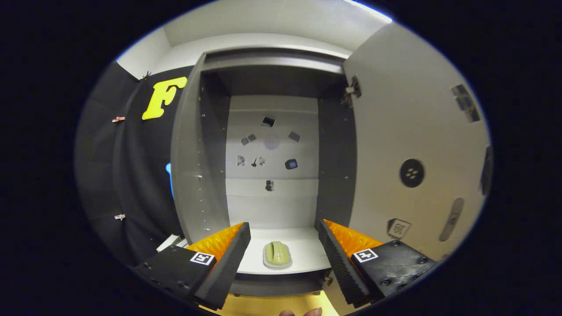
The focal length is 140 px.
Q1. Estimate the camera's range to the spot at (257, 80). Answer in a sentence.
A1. The camera is separated from the spot at (257, 80) by 34.2 centimetres.

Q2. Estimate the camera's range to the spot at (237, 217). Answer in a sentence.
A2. The camera is separated from the spot at (237, 217) by 50.4 centimetres.

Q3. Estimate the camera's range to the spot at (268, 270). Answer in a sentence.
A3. The camera is separated from the spot at (268, 270) by 26.7 centimetres.

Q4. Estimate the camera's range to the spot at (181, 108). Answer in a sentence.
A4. The camera is separated from the spot at (181, 108) by 19.8 centimetres.

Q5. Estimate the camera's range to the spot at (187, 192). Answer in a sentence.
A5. The camera is separated from the spot at (187, 192) by 23.6 centimetres.

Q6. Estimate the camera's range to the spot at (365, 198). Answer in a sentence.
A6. The camera is separated from the spot at (365, 198) by 23.9 centimetres.

